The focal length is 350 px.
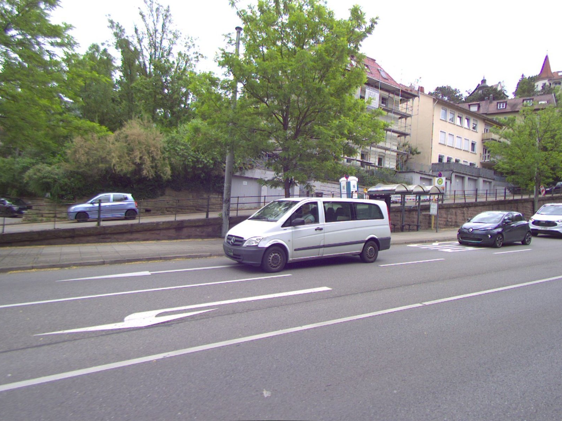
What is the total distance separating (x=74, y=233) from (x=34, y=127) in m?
4.16

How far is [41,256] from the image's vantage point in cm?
920

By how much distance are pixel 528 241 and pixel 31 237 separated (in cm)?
2081

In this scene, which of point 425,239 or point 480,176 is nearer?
point 425,239

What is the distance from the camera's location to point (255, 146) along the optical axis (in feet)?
46.9

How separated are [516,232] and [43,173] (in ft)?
80.1

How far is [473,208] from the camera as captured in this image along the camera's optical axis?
88.9ft

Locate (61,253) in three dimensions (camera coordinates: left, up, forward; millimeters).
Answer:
(6290, -1189, 9781)

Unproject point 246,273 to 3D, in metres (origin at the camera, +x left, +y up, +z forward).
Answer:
(0.81, -1.42, 8.03)

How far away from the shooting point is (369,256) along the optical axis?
10616 millimetres

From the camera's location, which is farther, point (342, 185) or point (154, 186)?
point (342, 185)

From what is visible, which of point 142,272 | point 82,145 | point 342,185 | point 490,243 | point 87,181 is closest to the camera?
point 142,272

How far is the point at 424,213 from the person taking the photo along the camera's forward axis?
23906 millimetres

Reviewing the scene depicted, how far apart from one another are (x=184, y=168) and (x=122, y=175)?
427cm

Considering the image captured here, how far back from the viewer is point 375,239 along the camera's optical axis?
10672 mm

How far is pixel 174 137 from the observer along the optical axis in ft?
69.2

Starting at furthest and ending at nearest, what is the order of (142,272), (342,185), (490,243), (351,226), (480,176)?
(480,176)
(342,185)
(490,243)
(351,226)
(142,272)

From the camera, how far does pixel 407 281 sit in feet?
24.9

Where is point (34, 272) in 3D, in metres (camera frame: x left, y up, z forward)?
(5.70, -1.39, 7.90)

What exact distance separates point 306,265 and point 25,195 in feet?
112

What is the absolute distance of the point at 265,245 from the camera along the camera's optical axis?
28.0 ft

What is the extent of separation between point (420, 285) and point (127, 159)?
59.6 feet

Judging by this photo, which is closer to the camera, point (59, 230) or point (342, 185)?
point (59, 230)
